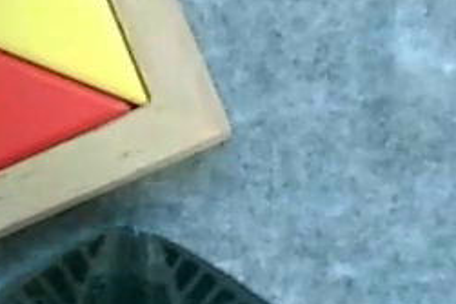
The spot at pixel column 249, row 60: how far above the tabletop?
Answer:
approximately 0.0 cm
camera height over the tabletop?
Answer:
approximately 13.6 cm
